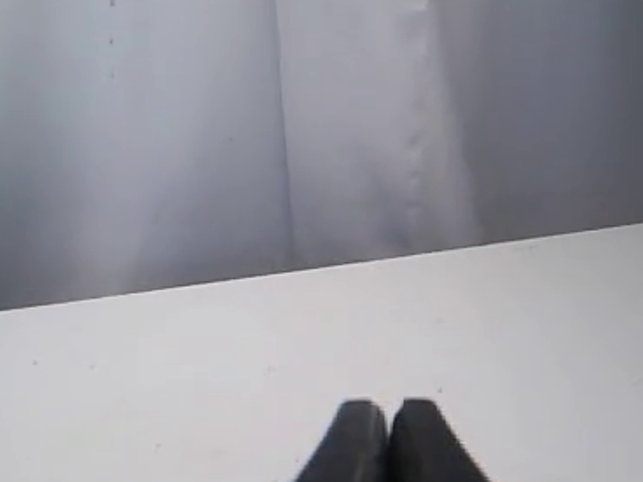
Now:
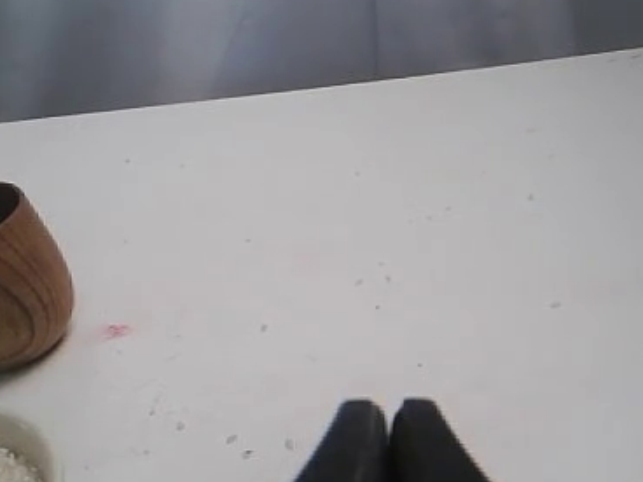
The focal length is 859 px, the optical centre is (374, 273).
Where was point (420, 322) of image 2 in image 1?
out of view
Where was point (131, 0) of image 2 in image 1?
[49, 197]
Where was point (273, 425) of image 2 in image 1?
out of view
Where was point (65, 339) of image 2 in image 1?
out of view
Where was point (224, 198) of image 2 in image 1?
[137, 400]
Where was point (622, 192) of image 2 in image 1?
[528, 383]
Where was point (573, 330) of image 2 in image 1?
out of view
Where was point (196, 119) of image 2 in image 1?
[111, 316]
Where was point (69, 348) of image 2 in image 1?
out of view
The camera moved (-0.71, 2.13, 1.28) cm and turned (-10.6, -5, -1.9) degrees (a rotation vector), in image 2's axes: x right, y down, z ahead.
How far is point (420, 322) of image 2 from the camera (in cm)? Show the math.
Match in image 1: out of view, so can't triangulate
Depth ≈ 42.7 cm
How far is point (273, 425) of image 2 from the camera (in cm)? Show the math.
Match in image 1: out of view, so can't triangulate
Depth ≈ 37.9 cm
